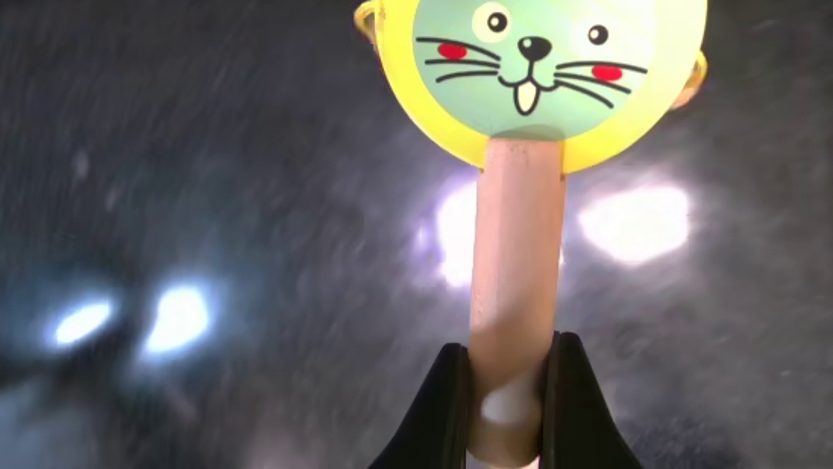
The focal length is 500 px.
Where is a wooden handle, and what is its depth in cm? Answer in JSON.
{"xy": [522, 179], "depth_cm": 7.5}
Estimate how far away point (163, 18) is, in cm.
24.3
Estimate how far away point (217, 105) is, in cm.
25.2
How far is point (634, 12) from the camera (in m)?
0.070
